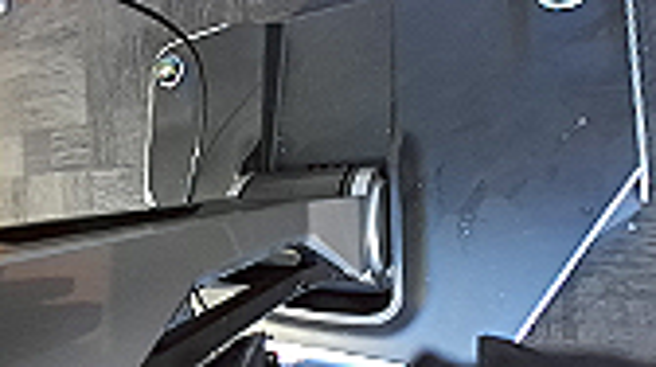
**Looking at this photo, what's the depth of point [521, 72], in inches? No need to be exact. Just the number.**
14

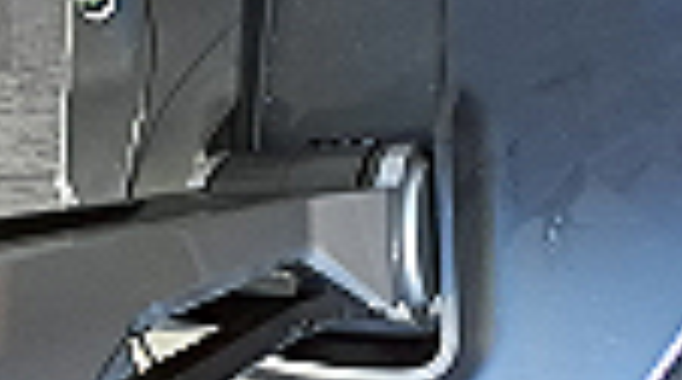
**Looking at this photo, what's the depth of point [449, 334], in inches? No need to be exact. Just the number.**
16

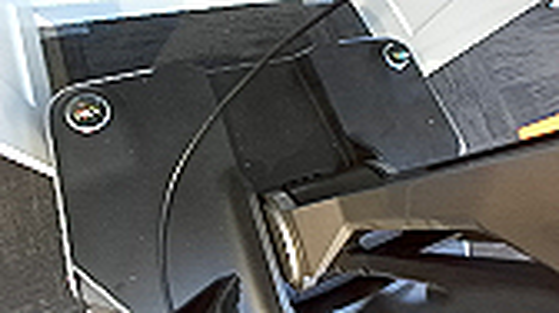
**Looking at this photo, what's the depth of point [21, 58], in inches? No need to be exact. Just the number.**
19

